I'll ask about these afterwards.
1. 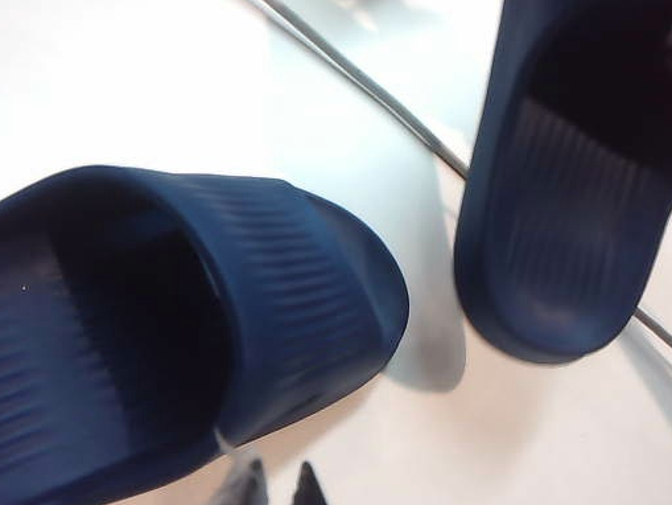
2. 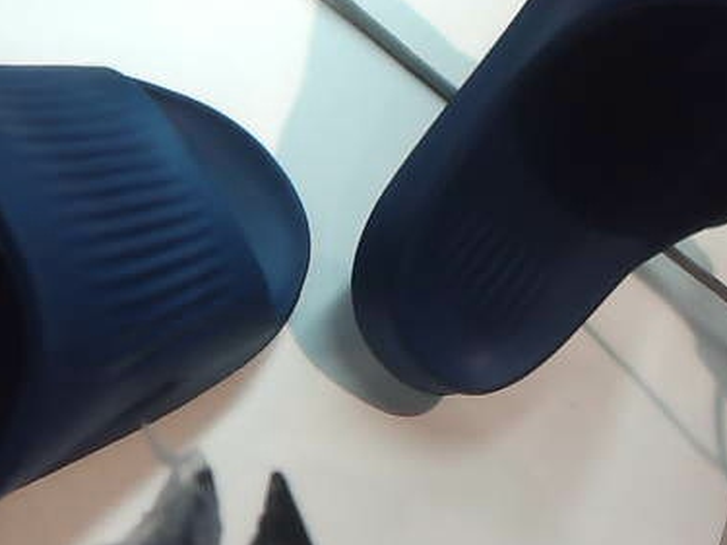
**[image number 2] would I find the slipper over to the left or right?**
right

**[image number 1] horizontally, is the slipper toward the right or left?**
left

